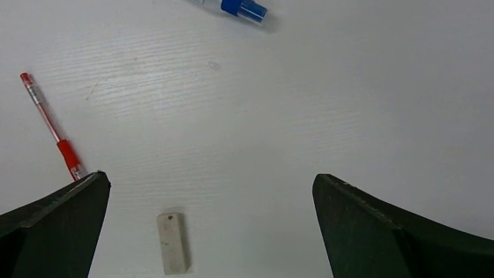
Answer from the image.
straight-line distance the red pen at 77,170 to the small beige eraser block at 171,221 (metres): 0.11
the small beige eraser block at 171,221 width estimate (metres): 0.02
the red pen at 77,170 observed depth (metres): 0.34
the small beige eraser block at 171,221 end-to-end length (metres): 0.05
